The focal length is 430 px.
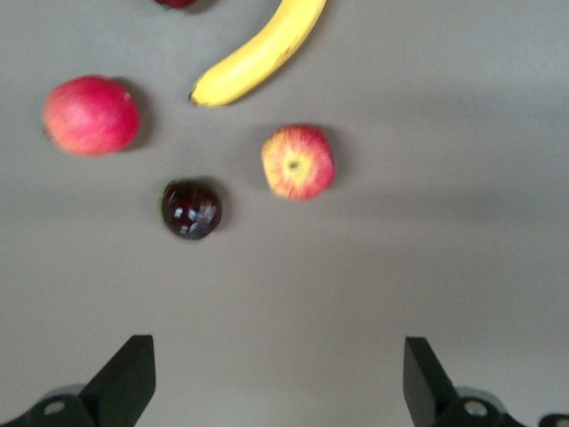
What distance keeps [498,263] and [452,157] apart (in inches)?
5.15

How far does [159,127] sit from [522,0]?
1.216ft

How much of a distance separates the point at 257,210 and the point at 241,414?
10.58 inches

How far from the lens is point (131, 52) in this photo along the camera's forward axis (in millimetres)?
418

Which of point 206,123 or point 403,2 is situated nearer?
point 403,2

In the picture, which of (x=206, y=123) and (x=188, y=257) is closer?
(x=206, y=123)

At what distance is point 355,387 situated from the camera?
20.23 inches

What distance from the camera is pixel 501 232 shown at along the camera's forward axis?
1.441 ft

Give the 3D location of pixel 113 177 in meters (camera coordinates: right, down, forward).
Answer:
(-0.182, -0.038, 0.460)

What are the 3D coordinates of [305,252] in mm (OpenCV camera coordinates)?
(24, 42, 467)

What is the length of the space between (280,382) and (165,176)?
280 mm

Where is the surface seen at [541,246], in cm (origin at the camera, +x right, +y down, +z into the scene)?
(27.5, 3.6, 44.0)

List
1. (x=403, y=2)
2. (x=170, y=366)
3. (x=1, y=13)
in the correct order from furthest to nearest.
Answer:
(x=170, y=366)
(x=1, y=13)
(x=403, y=2)

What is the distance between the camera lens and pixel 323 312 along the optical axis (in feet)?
1.598

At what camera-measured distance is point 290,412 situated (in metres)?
0.533

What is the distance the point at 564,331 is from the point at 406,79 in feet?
1.105

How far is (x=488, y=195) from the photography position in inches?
16.88

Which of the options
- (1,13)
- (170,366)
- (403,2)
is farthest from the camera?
(170,366)

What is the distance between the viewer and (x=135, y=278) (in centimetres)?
49.5

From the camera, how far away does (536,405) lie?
0.499m

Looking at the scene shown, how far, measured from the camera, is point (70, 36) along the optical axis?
41.9 cm

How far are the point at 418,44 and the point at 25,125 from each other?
0.408 meters

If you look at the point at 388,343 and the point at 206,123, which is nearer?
the point at 206,123
